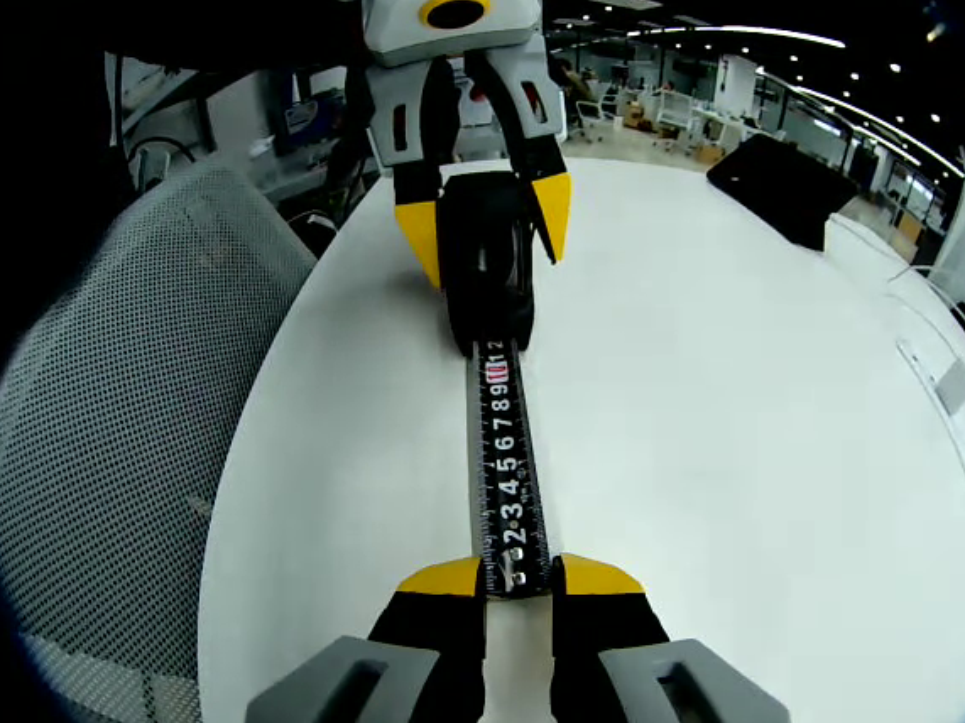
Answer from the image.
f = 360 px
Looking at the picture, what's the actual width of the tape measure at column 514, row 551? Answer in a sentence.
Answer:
From the image, the width of the tape measure at column 514, row 551 is estimated at 2.4 centimetres.
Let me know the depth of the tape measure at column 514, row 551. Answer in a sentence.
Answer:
The tape measure at column 514, row 551 lies at roughly 11.5 centimetres from the camera.
